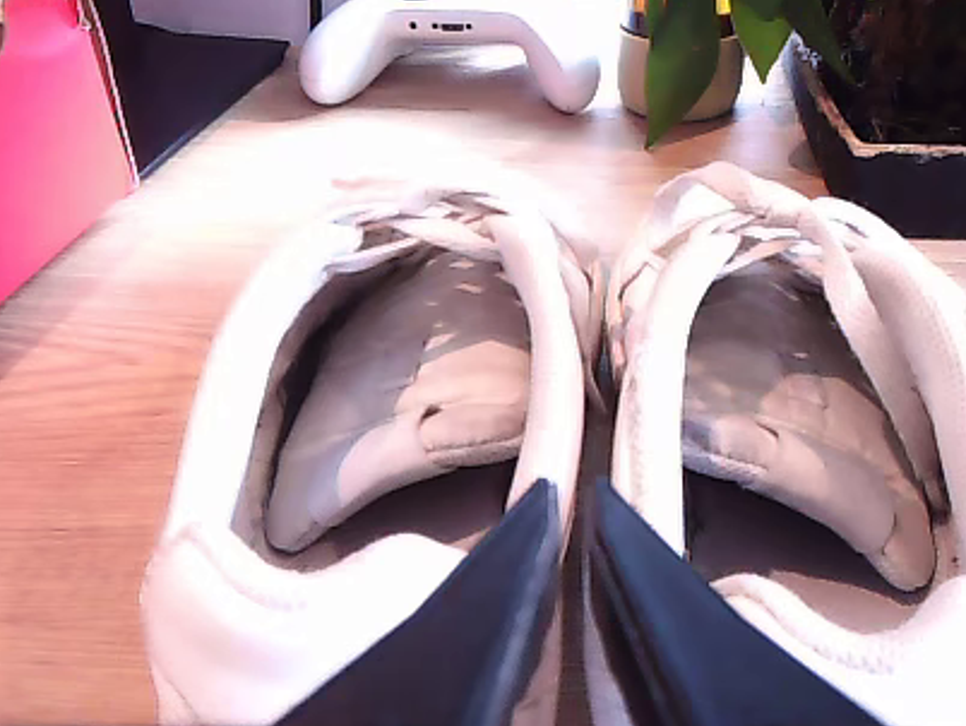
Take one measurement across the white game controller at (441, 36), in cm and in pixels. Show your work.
True size ≈ 14.2 cm
Edges: (314, 33), (590, 41)
Size in the image = √((590 − 314)² + (41 − 33)²) = 276 px
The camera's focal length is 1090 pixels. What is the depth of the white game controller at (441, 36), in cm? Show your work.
Distance from the camera = focal length × true size / size in the image = 1090 × 14.2 / 276 = 56.1 cm
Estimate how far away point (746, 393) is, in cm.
25.3
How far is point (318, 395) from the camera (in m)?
0.26
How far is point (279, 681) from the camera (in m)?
0.17
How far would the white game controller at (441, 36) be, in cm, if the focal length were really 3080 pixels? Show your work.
Distance from the camera = focal length × true size / size in the image = 3080 × 14.2 / 276 = 158.5 cm
